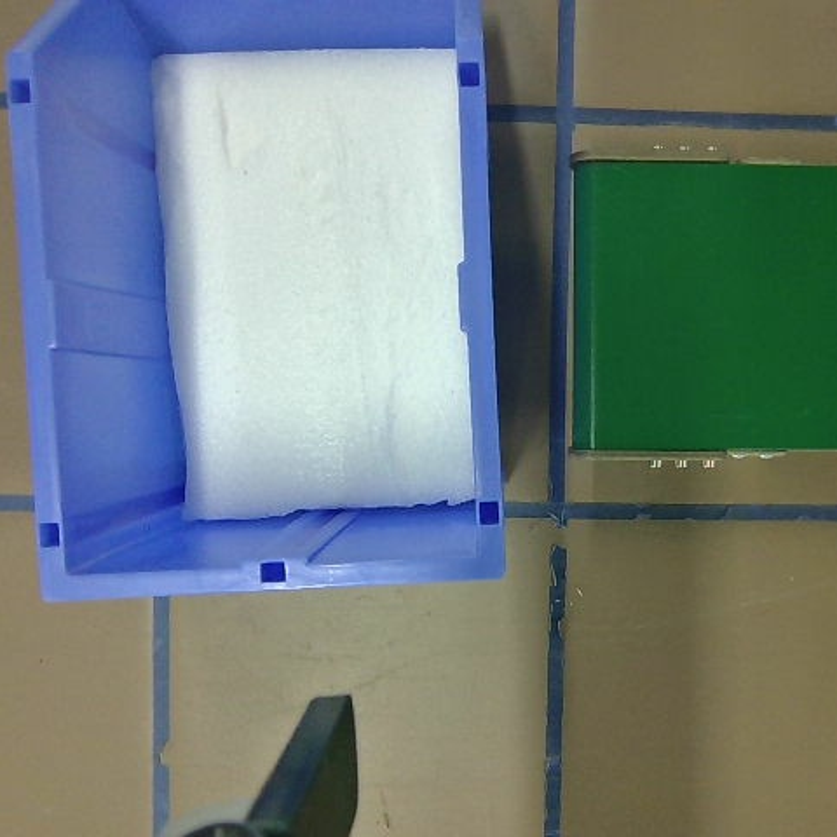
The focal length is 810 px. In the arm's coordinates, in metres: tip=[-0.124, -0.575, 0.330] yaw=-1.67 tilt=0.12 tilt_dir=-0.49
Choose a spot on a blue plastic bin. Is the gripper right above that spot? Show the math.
Blue plastic bin: pixel (115, 536)
Going straight down, the gripper lands at: (533, 517)
Offset right in the picture ≈ -0.206 m
Offset up in the picture ≈ 0.008 m, after correcting for the viewing angle (in raw pixels, the point is below the landing spot)
Picture right, in the arm's axes = (cos(yaw), sin(yaw)) = (cos(-1.67), sin(-1.67)) = (-0.099, -0.995)
Picture up, in the arm's axes = (-sin(yaw), cos(yaw)) = (0.995, -0.099)
Move = offset right * picture right + offset up * picture up = -0.206 * (-0.099, -0.995) + 0.008 * (0.995, -0.099) = (0.028, 0.204) m
New position = tip + move = (-0.124, -0.575) + (0.028, 0.204) = (-0.096, -0.371) m
Length of the move = sqrt(0.028^2 + 0.204^2) = 0.206 m
Lined up (within 0.02 m)? 0.206 >= 0.02, so no
